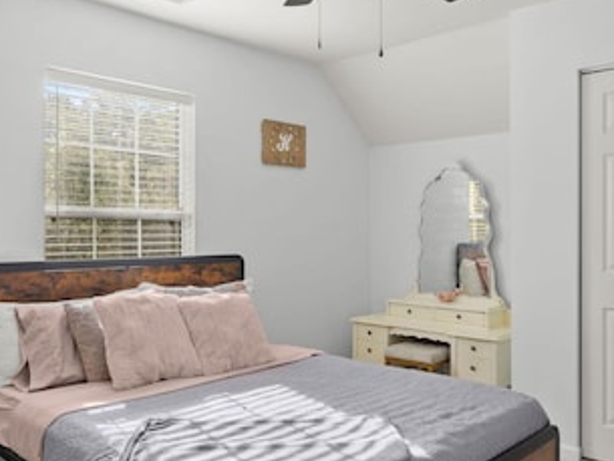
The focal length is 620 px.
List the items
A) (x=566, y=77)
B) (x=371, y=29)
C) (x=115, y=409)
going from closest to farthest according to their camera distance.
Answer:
(x=115, y=409) < (x=566, y=77) < (x=371, y=29)

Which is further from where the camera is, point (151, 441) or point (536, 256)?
point (536, 256)

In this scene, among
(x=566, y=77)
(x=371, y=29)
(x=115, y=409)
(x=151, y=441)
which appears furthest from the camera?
(x=371, y=29)

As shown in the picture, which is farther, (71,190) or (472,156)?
(472,156)

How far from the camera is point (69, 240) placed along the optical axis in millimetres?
3672

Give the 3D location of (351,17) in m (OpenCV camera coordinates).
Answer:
(0.28, -1.32, 3.85)

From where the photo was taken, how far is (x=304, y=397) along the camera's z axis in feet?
8.91

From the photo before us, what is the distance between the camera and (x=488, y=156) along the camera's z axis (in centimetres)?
468

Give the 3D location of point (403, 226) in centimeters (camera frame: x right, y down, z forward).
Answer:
(83, -3, 521)

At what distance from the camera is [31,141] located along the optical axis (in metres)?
3.49

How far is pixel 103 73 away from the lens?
376 centimetres

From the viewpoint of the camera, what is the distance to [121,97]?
3926 mm

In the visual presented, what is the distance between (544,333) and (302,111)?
8.10 feet

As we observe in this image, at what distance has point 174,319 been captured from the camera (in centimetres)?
318

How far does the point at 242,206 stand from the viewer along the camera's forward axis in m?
4.46

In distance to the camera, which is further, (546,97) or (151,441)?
(546,97)

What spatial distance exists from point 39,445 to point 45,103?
6.35ft

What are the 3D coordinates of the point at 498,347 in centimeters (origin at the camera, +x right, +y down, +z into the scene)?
(131, 80, 416)

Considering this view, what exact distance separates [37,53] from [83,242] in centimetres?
108

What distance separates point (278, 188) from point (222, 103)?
2.48 feet

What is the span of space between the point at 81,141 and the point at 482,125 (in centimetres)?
281

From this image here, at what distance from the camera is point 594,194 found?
11.1ft

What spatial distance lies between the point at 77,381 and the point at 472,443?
73.2 inches
